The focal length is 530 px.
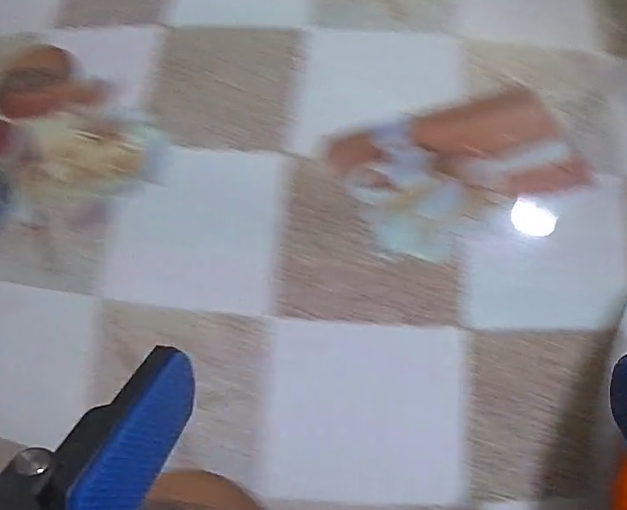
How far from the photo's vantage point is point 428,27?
8.16 inches

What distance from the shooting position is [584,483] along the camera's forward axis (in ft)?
0.51

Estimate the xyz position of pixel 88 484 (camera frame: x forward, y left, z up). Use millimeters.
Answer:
(73, 37, -37)

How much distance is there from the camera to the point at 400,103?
0.651 ft

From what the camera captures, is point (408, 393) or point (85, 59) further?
point (85, 59)

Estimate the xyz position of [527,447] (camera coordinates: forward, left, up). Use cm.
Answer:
(16.1, -7.0, -6.7)

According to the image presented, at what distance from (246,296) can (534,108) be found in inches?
5.30

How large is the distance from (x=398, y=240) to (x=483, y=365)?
53mm

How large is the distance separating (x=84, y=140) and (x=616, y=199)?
21.9 centimetres

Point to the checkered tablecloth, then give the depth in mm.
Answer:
(302, 24), 212 mm

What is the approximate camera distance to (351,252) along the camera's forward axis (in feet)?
0.60

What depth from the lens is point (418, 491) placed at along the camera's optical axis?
0.16m

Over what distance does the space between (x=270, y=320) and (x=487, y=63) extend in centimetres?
13.5

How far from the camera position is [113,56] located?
0.21 metres

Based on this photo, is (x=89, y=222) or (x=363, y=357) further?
(x=89, y=222)

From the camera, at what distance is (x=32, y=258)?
0.19 metres

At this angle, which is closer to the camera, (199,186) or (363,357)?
(363,357)

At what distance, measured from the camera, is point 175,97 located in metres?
0.21
